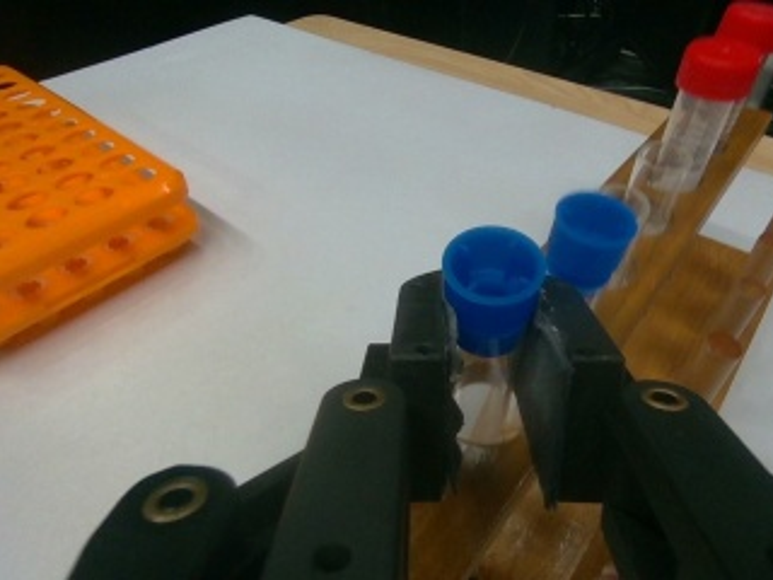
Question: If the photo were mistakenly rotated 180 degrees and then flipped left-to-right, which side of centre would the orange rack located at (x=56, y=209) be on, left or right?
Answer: left

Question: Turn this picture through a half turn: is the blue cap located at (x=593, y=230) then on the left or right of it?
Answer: left

